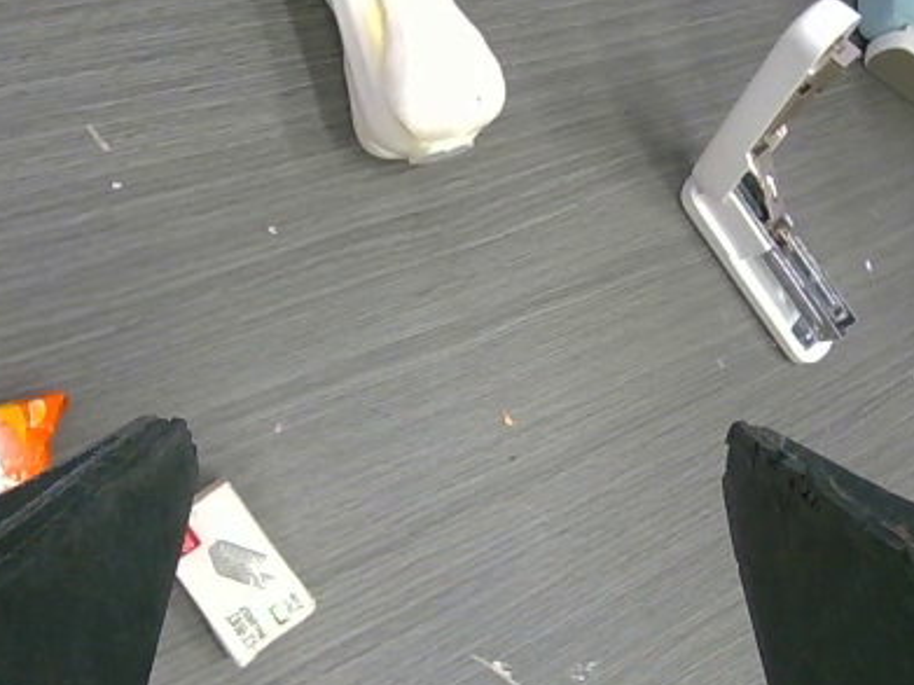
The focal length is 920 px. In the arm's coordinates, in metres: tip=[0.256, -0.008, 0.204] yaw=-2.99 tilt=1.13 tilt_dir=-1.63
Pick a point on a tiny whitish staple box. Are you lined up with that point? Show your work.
Tiny whitish staple box: at (237, 580)
Spot straight below the gripper: (242, 486)
Error right in the image ≈ -0.003 m
Error up in the image ≈ -0.031 m
Image right, in the arm's axes = (cos(yaw), sin(yaw)) = (cos(-2.99), sin(-2.99)) = (-0.989, -0.151)
Image up, in the arm's axes = (-sin(yaw), cos(yaw)) = (0.151, -0.989)
Move = error right × image right + error up × image up = -0.003 × (-0.989, -0.151) + (-0.031) × (0.151, -0.989) = (-0.002, 0.031) m
Goal = tip + move = (0.256, -0.008) + (-0.002, 0.031) = (0.254, 0.023) m
Length of the move = √((-0.002)² + 0.031²) = 0.031 m
Lined up (within 0.02 m)? 0.031 ≥ 0.02, so no
